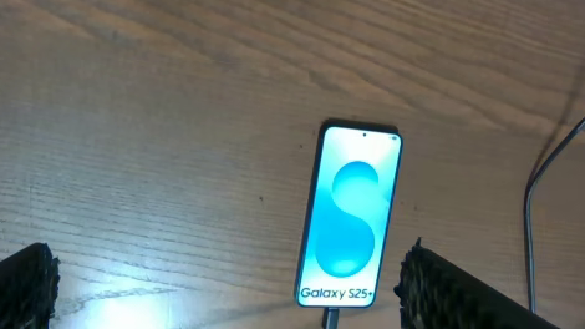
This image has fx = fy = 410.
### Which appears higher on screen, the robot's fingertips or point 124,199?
point 124,199

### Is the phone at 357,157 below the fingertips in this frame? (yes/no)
no

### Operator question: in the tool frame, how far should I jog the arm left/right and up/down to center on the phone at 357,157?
right 4.1 inches; down 3.9 inches

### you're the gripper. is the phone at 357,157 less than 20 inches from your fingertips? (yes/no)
yes

